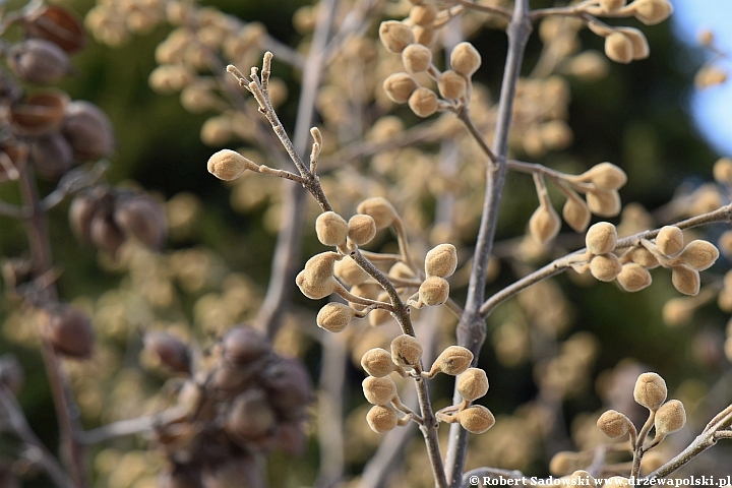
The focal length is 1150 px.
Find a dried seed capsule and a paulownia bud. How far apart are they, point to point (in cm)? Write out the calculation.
Dried seed capsule: at (69, 331), depth ≈ 53.8 cm
Paulownia bud: at (229, 165), depth ≈ 35.4 cm
Difference in the image plane ≈ 11.7 cm
Depth difference = 53.8 − 35.4 = 18.4 cm
Straight-line distance = √(difference in the image plane² + depth difference²) = √(11.7² + 18.4²) = 21.8 cm
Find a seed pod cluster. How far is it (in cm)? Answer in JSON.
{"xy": [117, 219], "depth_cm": 56.0}
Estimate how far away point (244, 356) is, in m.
0.492
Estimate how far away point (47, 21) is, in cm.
55.7
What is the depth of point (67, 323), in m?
0.538
